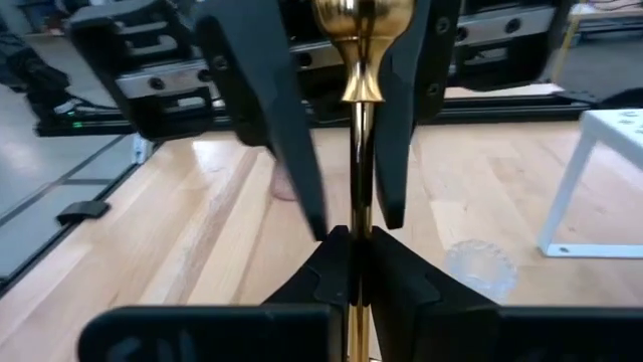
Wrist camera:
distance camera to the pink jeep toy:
No pink jeep toy in this image.
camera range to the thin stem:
92 mm.
